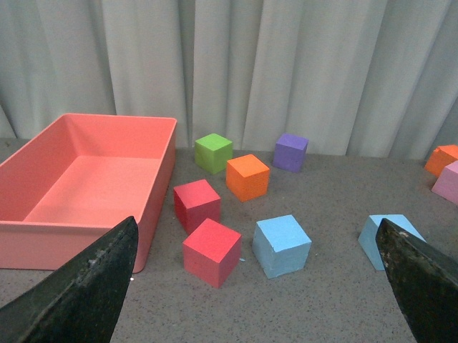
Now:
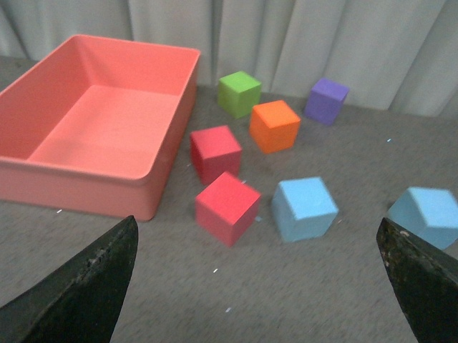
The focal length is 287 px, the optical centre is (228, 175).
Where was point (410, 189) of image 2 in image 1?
[371, 217]
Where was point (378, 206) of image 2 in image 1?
[349, 237]
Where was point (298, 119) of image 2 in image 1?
[267, 168]
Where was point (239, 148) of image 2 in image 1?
[218, 197]
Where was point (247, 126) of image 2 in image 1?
[223, 180]
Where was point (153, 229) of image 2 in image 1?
[144, 279]
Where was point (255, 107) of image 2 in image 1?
[229, 161]
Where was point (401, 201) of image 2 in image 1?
[366, 229]
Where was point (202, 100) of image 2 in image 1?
[181, 161]
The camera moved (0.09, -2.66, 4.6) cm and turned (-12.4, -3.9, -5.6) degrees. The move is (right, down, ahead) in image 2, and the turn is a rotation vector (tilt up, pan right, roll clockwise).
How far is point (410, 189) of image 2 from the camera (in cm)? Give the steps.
Same point in image 1: (371, 217)
Lens distortion: small
With the camera's turn undone = (371, 217) rotated by (12.4, 3.9, 5.6) degrees = (392, 170)
Disparity in y = 170 - 189 = -19 px
Pixels from centre = 170 - 175 = -5 px
Depth = (focal length * move down - pixels from centre * move ahead) / disparity = (287 * (-2.66) - (-5) * 4.6) / (-19) = (-763.42 - (-23)) / (-19) = -740.42 / (-19) = 39.0 cm
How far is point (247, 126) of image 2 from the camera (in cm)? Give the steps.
Same point in image 1: (223, 180)
Lens distortion: small
With the camera's turn undone = (223, 180) rotated by (12.4, 3.9, 5.6) degrees = (245, 118)
Disparity in y = 118 - 126 = -8 px, too small to triangulate
Depth by eye ~ 55.4 cm
